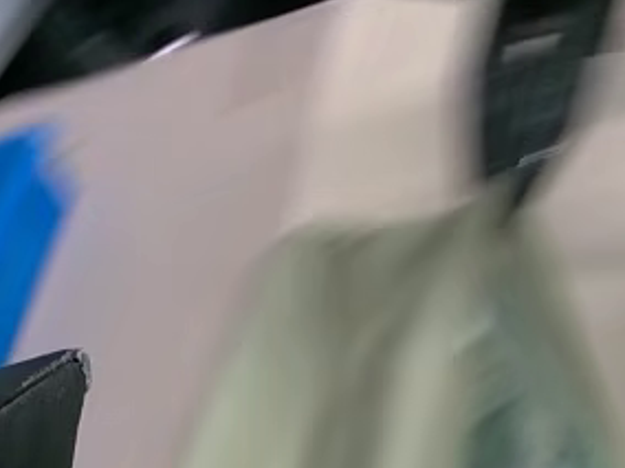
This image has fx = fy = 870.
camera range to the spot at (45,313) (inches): 21.7
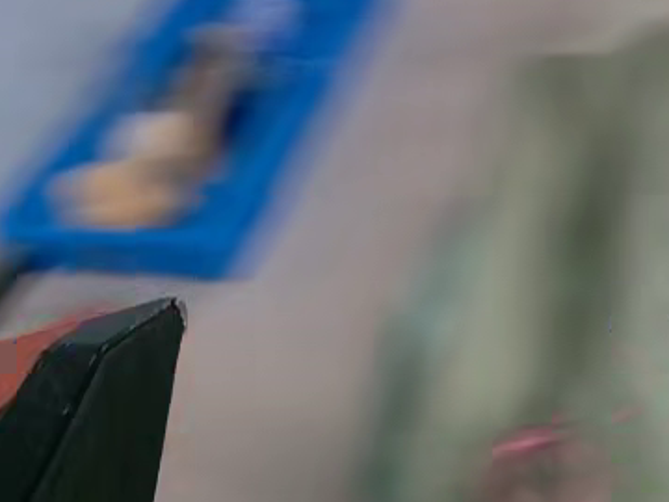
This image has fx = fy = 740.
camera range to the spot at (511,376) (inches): 13.3
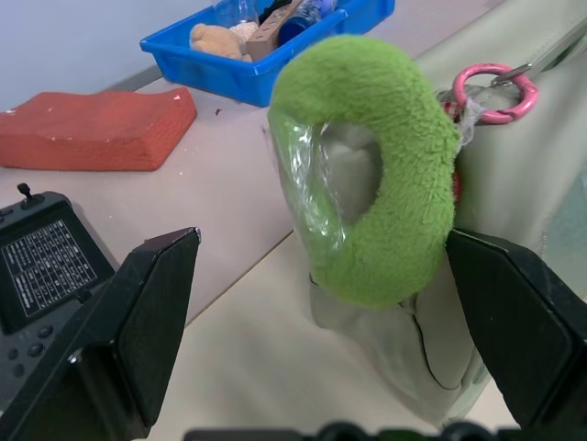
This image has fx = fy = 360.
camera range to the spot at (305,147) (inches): 3.8
